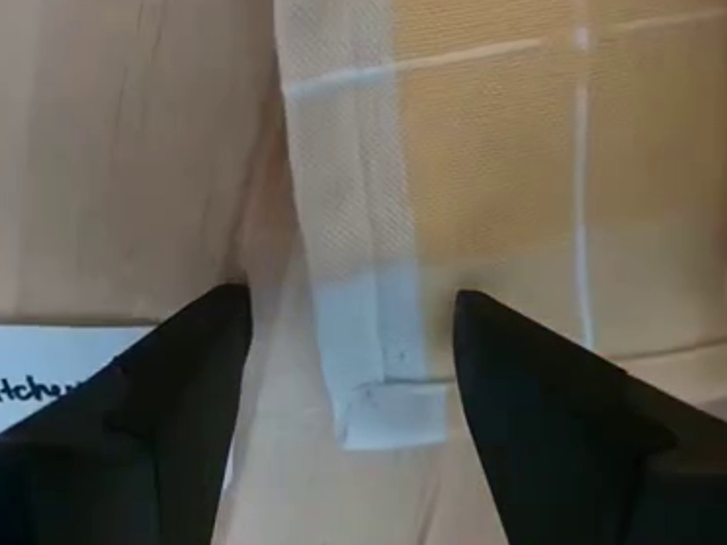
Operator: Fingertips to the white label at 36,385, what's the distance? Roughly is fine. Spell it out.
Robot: Five centimetres
